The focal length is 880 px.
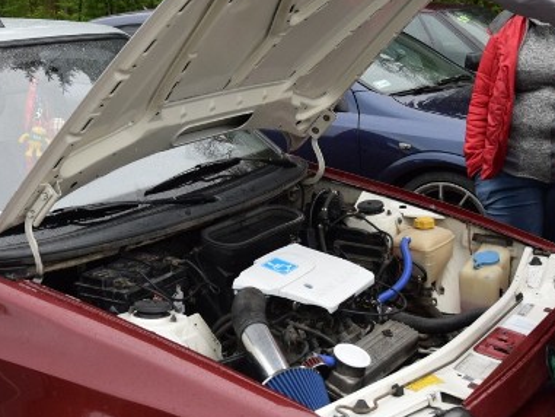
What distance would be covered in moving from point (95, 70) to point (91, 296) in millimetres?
976

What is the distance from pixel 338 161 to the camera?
5.76 metres

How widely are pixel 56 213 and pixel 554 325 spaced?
1485 mm

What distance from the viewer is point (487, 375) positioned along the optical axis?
2.30 metres

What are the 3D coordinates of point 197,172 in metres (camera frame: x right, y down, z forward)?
(-0.28, -0.12, 3.06)

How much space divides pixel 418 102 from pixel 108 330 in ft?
12.9

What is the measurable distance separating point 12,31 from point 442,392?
6.36ft

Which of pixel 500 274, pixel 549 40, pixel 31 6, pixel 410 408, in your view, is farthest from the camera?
pixel 31 6

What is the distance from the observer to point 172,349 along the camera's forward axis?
81.7 inches

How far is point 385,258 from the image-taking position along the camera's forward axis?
10.1 feet

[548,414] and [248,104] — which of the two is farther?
[248,104]

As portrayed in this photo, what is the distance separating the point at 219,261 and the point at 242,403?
85 centimetres

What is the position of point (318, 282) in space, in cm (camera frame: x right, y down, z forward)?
(12, 22, 264)

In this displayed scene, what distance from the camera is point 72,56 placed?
3.15 metres

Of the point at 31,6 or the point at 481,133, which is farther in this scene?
the point at 31,6

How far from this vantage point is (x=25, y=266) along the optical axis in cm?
234

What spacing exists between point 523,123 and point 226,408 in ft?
7.33

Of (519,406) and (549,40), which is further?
(549,40)

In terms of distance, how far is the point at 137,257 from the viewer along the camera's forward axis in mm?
2745

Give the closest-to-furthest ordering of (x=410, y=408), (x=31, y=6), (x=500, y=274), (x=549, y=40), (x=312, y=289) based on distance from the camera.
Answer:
(x=410, y=408) < (x=312, y=289) < (x=500, y=274) < (x=549, y=40) < (x=31, y=6)

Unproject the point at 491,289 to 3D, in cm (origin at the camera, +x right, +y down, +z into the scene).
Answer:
(73, 28, 305)

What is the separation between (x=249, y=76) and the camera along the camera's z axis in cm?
300

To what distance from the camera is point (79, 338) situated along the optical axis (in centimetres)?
212
